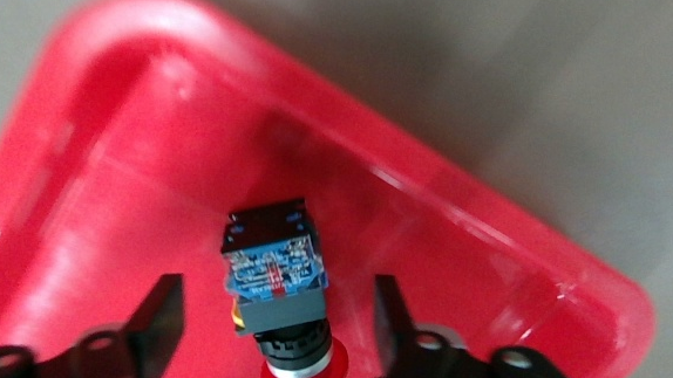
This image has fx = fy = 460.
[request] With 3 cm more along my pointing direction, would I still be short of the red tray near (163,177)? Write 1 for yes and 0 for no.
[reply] 0
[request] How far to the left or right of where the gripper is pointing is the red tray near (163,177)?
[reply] My estimate is 5 cm to the left.
